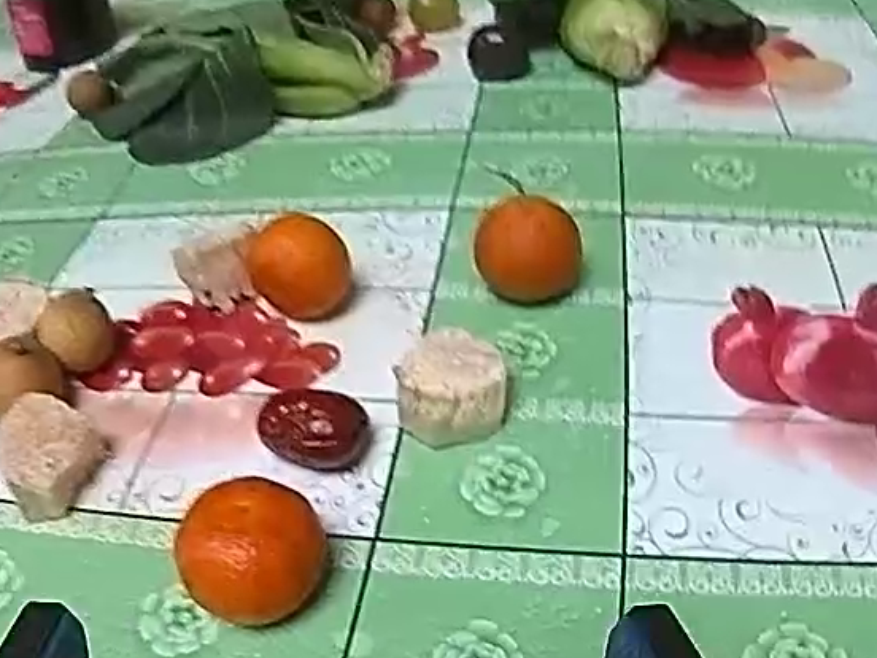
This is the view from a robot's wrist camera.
- Is the orange at [253, 547] small enough across to fit a 80 millimeters opening? True or false?
- True.
